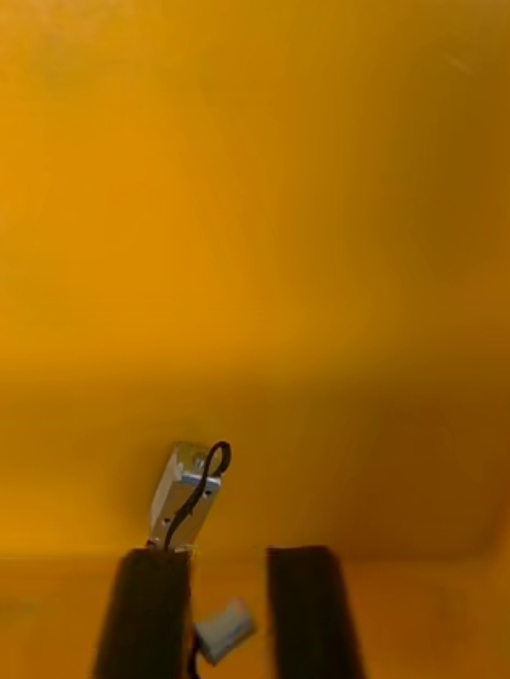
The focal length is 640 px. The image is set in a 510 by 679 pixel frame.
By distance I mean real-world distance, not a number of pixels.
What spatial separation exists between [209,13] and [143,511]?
0.368 feet

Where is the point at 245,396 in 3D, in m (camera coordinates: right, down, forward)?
(-0.002, 0.012, 0.143)

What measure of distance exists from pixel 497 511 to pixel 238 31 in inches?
5.36

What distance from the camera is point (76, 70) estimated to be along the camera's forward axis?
4.06 inches

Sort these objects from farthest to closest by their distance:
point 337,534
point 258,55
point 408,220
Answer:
1. point 337,534
2. point 408,220
3. point 258,55

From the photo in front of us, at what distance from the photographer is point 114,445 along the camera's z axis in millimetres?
145

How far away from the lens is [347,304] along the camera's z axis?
0.134 meters

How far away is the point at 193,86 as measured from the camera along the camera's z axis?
10.7 cm

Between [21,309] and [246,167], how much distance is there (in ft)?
0.173

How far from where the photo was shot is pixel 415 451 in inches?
6.24

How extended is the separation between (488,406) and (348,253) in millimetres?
55

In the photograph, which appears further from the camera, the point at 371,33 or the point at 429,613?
the point at 429,613

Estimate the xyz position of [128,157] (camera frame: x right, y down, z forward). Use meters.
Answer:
(-0.023, -0.033, 0.112)

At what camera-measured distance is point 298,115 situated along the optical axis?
0.368 ft

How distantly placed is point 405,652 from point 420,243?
0.099 meters

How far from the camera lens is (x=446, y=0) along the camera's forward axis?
105mm

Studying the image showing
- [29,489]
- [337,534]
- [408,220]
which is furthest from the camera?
[337,534]

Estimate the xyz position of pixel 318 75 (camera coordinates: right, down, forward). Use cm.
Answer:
(1.1, -4.7, 10.9)

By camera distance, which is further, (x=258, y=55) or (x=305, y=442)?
(x=305, y=442)

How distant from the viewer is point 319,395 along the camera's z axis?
146 millimetres

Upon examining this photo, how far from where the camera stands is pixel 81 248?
4.72 inches

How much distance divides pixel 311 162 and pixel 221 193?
0.018 metres

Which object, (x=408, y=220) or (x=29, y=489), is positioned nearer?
(x=408, y=220)
